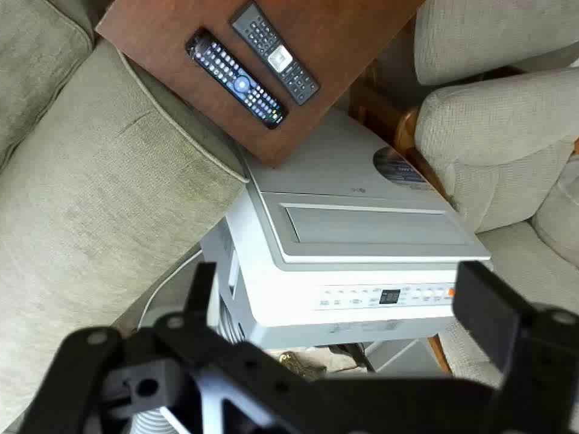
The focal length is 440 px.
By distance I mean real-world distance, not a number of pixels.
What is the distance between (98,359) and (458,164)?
4.178 ft

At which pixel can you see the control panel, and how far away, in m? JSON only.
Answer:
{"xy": [368, 299], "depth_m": 0.774}

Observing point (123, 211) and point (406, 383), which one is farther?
point (123, 211)

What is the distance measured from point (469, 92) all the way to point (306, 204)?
60.7 cm

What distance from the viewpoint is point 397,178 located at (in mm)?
1082

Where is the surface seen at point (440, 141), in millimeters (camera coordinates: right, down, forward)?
(392, -196, 1193)

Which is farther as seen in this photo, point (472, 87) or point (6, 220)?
point (472, 87)

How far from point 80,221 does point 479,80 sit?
110.8cm

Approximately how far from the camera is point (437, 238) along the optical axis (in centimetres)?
88.0

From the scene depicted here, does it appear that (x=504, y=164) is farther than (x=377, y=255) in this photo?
Yes

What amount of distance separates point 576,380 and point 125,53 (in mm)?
695

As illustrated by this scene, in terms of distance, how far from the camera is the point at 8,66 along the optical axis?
65.0cm

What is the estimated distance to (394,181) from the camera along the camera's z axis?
41.90 inches

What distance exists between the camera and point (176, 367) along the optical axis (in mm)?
105

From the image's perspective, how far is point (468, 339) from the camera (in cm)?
121.8

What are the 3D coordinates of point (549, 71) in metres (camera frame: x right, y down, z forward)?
(0.708, -0.400, 1.277)

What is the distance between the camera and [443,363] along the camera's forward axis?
127.5 centimetres

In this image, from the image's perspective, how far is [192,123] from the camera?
714 millimetres
